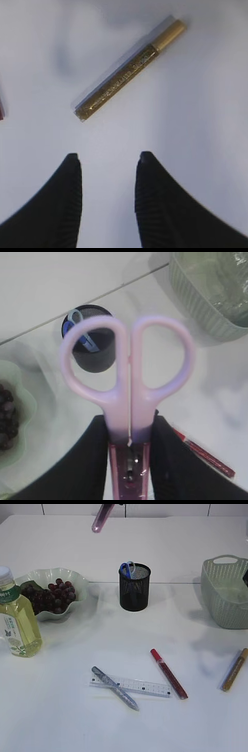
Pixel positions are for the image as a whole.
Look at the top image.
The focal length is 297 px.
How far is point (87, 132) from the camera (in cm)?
30.2
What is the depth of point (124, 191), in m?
0.313
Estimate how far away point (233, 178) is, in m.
0.303
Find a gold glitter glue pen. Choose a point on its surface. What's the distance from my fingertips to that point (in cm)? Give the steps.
Where the fingertips would meet: pixel (107, 161), depth ≈ 12.1 cm
Gold glitter glue pen: pixel (130, 70), depth ≈ 27.6 cm
Ahead = object depth - fingertip depth = 27.6 - 12.1 = 15.5 cm
Right of the fingertips ≈ 2.0 cm
Down from the fingertips ≈ -5.2 cm
Straight-line distance = sqrt(ahead^2 + right^2 + down^2) = sqrt(15.5^2 + 2.0^2 + (-5.2)^2) = 16.5 cm
